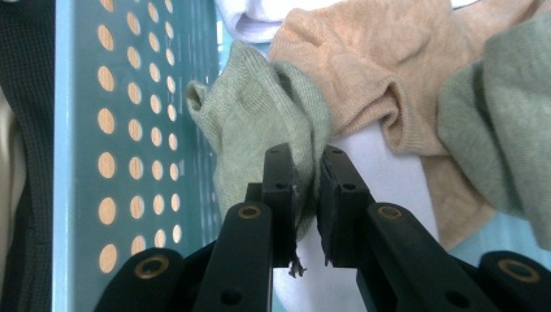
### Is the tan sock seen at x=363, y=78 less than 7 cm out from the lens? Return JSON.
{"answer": false}

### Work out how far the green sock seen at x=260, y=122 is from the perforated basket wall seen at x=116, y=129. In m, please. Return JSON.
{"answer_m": 0.051}

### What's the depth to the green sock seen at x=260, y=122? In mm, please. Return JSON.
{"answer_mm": 105}

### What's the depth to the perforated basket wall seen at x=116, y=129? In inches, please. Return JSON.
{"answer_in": 3.9}

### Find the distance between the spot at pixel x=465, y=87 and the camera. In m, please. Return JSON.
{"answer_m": 0.121}

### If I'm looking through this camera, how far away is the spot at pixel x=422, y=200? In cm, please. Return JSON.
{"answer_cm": 13.3}

